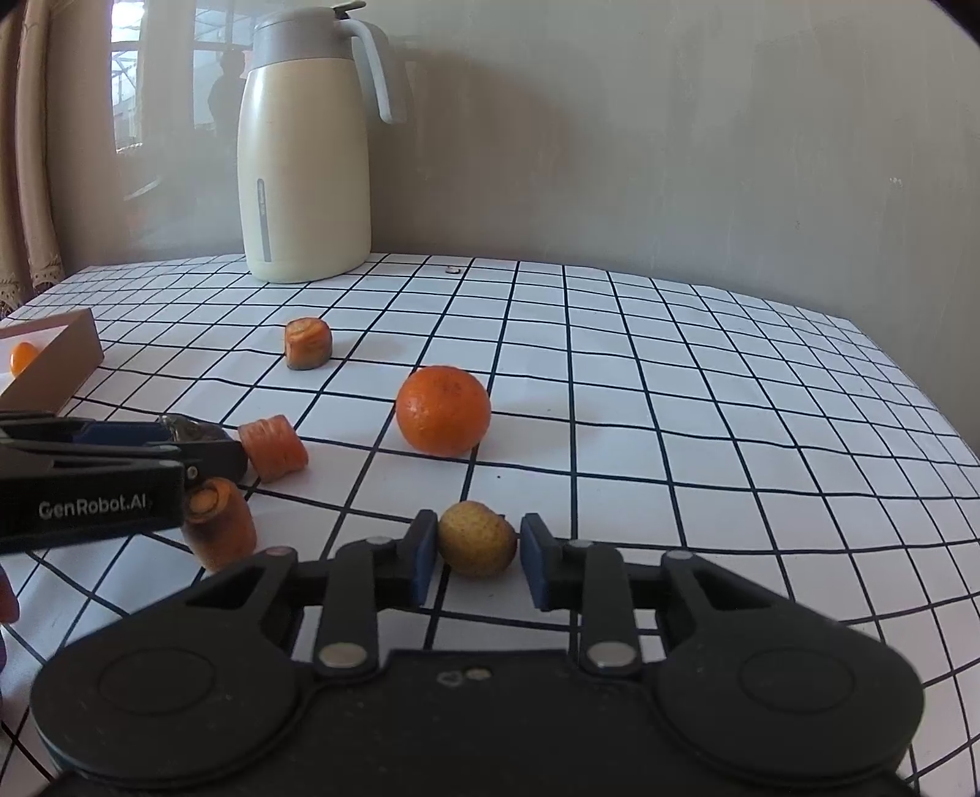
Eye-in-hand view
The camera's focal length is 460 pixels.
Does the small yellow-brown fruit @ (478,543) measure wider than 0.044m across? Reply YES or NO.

NO.

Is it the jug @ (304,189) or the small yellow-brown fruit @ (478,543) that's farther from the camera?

The jug.

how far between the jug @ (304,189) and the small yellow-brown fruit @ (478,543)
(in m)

0.358m.

